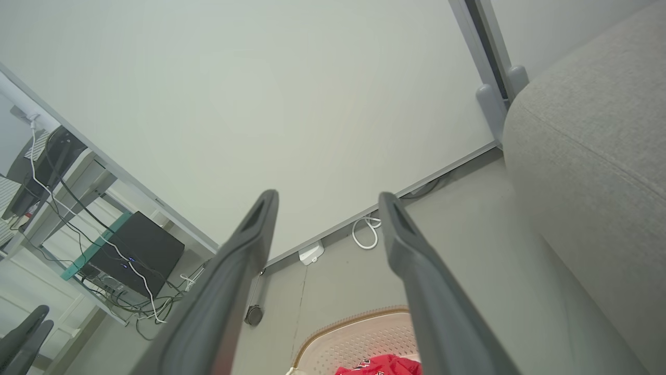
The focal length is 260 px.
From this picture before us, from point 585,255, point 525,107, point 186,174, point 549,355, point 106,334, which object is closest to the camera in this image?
point 585,255

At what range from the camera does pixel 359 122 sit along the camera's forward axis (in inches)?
26.43

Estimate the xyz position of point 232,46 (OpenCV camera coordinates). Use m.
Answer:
(-0.227, -0.322, 0.577)

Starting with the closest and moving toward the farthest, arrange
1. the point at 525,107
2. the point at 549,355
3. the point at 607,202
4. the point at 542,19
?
the point at 607,202
the point at 525,107
the point at 549,355
the point at 542,19

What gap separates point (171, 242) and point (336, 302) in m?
1.922

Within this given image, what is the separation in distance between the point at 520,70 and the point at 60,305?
3084 mm

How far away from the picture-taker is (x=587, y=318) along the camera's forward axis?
1.273ft

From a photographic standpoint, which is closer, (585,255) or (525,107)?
(585,255)

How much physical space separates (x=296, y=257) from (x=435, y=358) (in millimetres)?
1020

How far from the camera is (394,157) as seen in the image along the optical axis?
725mm

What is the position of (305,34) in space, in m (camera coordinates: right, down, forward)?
(-0.059, -0.340, 0.563)

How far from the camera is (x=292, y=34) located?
0.563m

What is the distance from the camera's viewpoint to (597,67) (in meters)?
0.270

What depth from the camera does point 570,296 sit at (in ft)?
1.390

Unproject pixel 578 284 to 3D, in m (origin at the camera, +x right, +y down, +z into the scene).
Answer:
(0.435, 0.173, 0.428)

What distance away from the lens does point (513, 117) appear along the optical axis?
0.362m

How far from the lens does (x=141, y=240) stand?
5.940 ft

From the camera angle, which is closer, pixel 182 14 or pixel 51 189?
pixel 182 14

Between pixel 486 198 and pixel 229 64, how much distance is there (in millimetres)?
735

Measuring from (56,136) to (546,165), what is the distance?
130.9 centimetres

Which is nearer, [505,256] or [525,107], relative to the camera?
[525,107]

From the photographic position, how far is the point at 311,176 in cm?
76.4

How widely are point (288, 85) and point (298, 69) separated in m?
0.045
